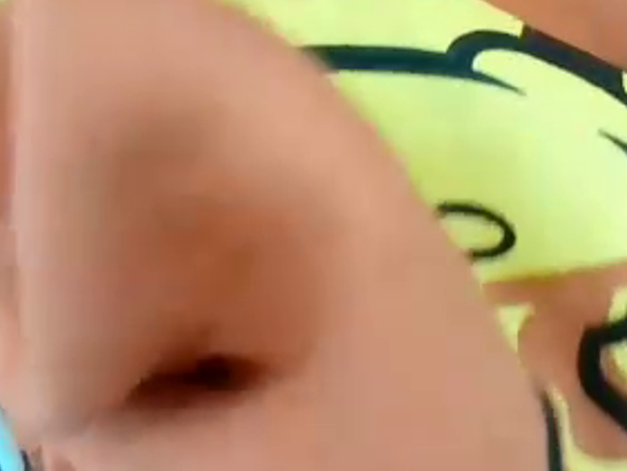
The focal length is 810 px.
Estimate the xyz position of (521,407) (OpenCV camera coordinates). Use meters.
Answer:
(0.020, 0.017, 0.075)

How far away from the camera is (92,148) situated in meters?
0.07

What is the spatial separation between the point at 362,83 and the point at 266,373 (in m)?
0.03

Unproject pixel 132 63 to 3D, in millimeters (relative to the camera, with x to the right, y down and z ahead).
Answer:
(-16, -15, 71)

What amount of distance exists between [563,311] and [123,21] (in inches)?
2.02

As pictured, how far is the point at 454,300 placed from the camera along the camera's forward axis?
76 millimetres

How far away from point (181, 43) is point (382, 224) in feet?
0.08

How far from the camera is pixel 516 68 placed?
0.09 meters

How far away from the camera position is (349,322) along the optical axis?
77 millimetres

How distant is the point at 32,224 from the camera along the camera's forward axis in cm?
7.3

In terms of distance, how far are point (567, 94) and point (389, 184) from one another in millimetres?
27

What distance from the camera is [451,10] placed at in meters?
0.09

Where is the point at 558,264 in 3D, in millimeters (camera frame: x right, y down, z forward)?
(25, 3, 80)

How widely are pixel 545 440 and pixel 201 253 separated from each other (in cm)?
3.8

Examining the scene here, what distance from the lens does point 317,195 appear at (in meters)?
0.07

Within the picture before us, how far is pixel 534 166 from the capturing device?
0.272ft

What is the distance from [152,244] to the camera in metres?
0.08
